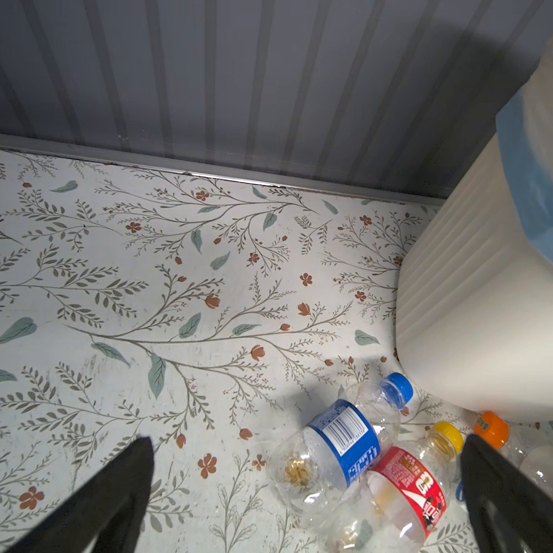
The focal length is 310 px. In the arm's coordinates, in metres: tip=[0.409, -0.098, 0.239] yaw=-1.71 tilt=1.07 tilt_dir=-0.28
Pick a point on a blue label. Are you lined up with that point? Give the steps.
Blue label: at (340, 425)
Spot straight below the gripper: (242, 483)
Gap right in the picture ≈ 0.074 m
Gap up in the picture ≈ 0.038 m
Picture right, in the arm's axes = (cos(yaw), sin(yaw)) = (cos(-1.71), sin(-1.71)) = (-0.139, -0.990)
Picture up, in the arm's axes = (-sin(yaw), cos(yaw)) = (0.990, -0.139)
Move = gap right × picture right + gap up × picture up = 0.074 × (-0.139, -0.990) + 0.038 × (0.990, -0.139) = (0.027, -0.079) m
New position = tip + move = (0.409, -0.098) + (0.027, -0.079) = (0.436, -0.177) m
Distance to move = √(0.027² + (-0.079)²) = 0.083 m
Lined up (within 0.02 m)? 0.083 ≥ 0.02, so no
